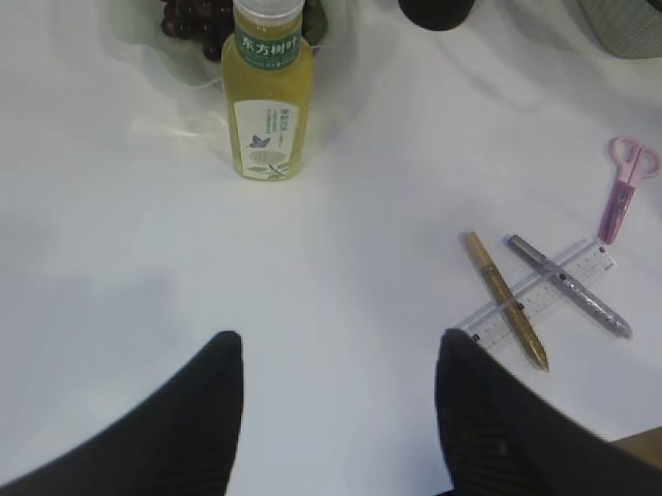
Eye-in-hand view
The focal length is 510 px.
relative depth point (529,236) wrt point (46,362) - 3.5 in
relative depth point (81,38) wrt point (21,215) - 2.5 in
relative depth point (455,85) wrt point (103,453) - 17.5 in
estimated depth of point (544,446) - 2.9 in
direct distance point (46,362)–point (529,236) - 16.3 in
